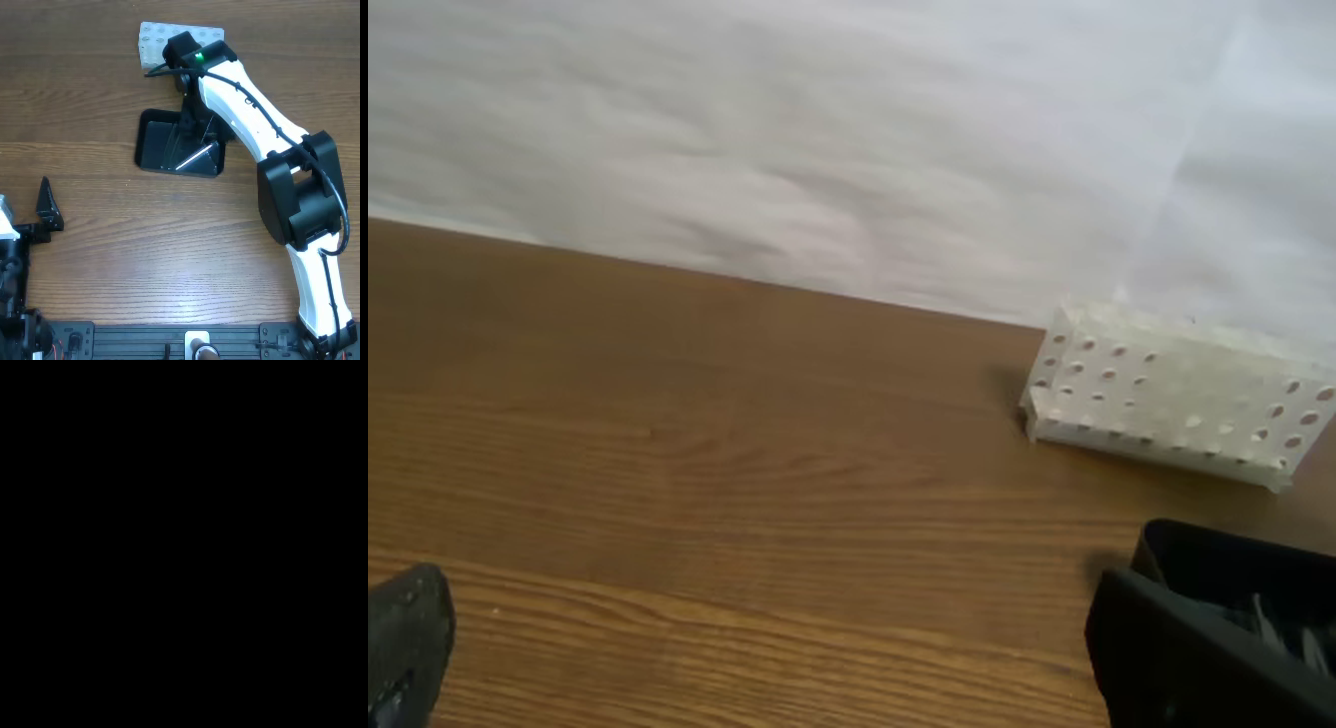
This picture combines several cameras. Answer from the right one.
Fingertips to the tray at pixel (1294, 595), what's the distance (millimetres)? Answer in JSON.
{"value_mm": 381}
